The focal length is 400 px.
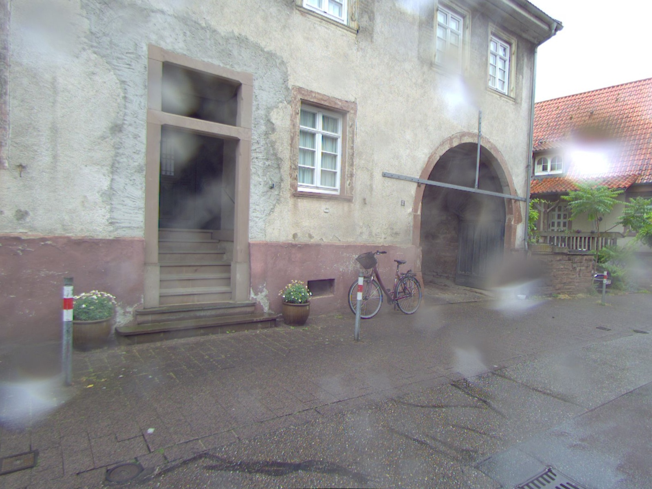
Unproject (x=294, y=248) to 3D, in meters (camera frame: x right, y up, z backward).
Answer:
(-0.53, -0.06, -6.69)

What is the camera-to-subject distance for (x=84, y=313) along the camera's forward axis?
15.2ft

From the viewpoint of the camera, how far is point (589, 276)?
12602 millimetres

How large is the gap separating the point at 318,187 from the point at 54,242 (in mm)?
4016

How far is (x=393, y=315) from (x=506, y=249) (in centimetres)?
493

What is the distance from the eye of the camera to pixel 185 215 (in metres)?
7.52

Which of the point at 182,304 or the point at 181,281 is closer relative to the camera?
the point at 182,304

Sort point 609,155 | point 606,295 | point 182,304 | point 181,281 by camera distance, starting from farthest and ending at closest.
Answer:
1. point 609,155
2. point 606,295
3. point 181,281
4. point 182,304

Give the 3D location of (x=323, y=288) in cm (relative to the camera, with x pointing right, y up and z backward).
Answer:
(-4, -76, -718)

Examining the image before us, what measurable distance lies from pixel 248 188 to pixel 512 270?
785cm

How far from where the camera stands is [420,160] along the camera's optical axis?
846cm

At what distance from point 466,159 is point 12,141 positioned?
425 inches

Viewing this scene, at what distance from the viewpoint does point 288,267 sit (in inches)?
261

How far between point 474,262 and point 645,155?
486 inches

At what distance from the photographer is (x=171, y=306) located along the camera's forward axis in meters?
5.72

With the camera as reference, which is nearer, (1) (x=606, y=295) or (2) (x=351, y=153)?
(2) (x=351, y=153)

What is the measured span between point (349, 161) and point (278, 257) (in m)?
2.20

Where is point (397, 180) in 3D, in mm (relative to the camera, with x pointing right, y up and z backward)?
(1463, 1239, -8098)

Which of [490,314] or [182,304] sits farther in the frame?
[490,314]

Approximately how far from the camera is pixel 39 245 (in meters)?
4.64

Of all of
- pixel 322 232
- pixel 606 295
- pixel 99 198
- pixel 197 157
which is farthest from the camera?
pixel 606 295

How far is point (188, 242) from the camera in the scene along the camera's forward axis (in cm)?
708

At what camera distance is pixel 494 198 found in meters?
11.0
